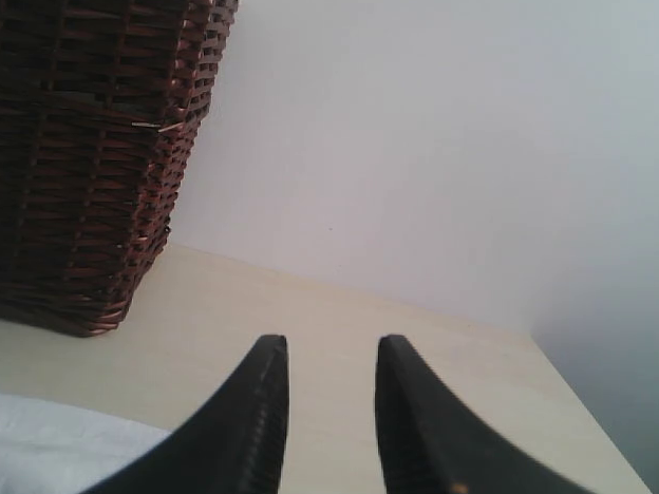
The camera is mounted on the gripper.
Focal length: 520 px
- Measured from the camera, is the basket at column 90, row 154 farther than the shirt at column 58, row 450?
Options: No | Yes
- Yes
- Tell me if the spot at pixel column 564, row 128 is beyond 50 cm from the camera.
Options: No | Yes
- Yes
